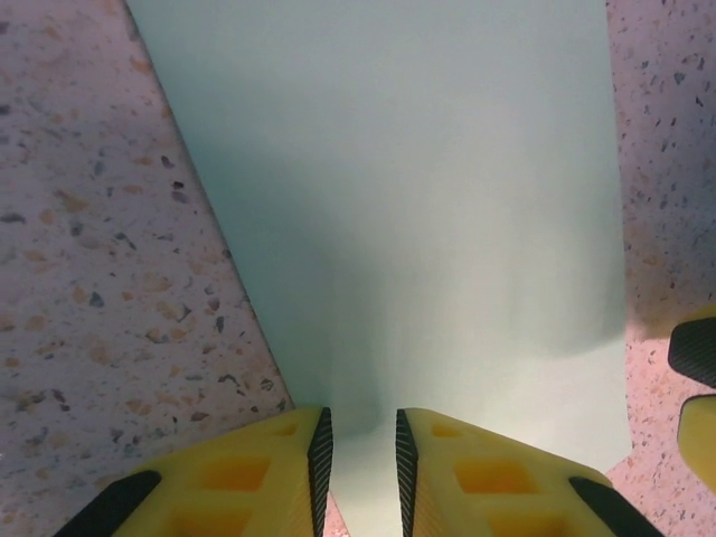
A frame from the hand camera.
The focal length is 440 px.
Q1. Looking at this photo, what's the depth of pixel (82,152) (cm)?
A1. 6.8 cm

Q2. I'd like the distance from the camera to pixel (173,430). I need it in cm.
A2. 8.2 cm

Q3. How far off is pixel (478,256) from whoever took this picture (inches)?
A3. 4.1 in

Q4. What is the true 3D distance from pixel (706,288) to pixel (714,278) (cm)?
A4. 0.5 cm

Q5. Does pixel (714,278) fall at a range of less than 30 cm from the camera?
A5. yes

